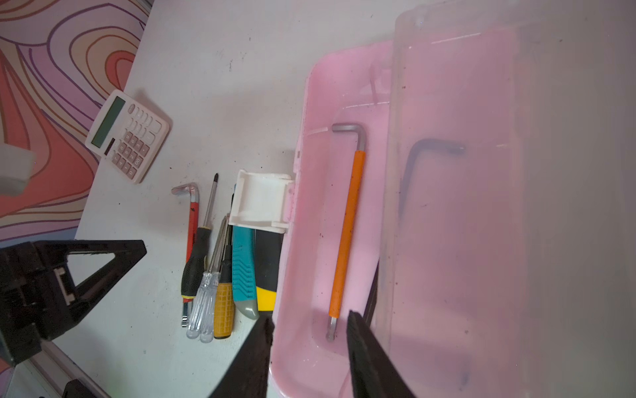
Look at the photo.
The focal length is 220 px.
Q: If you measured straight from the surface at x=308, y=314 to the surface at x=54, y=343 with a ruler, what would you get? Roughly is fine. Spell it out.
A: fifty centimetres
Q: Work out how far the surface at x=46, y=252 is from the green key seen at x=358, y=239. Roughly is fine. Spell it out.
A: no green key in this image
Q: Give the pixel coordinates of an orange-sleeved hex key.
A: x=347, y=234
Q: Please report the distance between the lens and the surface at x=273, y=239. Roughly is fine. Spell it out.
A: twenty-five centimetres
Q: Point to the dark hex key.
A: x=409, y=167
